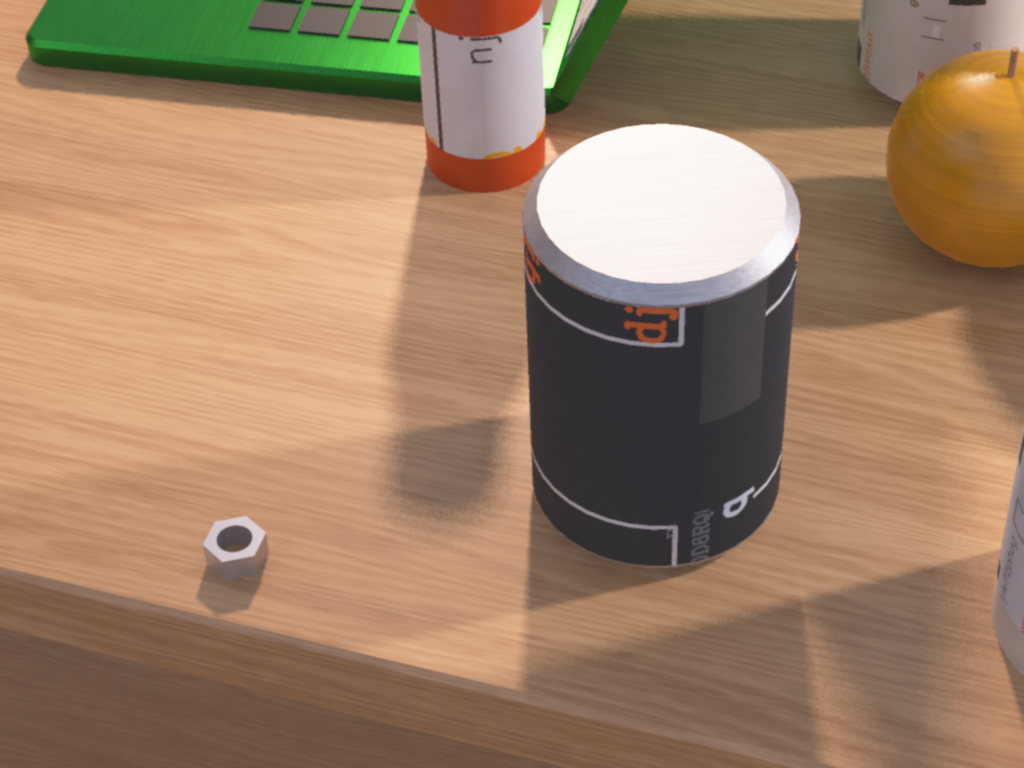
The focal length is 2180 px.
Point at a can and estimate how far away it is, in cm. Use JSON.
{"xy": [658, 341], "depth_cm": 56.3}
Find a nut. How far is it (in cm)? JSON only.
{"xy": [231, 537], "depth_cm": 64.0}
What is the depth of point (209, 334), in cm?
70.8
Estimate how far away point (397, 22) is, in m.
0.810
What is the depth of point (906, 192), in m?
0.697
